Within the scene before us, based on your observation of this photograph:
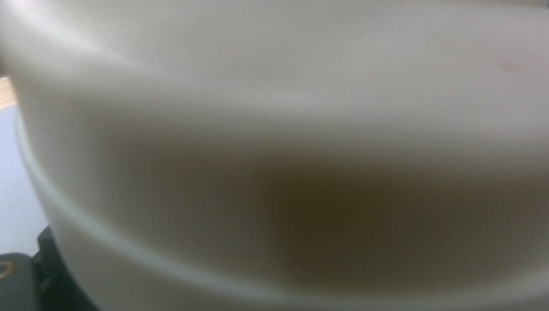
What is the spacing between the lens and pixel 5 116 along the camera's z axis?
0.223m

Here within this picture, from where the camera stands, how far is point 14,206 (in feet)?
0.538

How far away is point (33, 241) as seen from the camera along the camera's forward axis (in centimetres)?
14.9

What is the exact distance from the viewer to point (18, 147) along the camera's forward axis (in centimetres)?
19.7
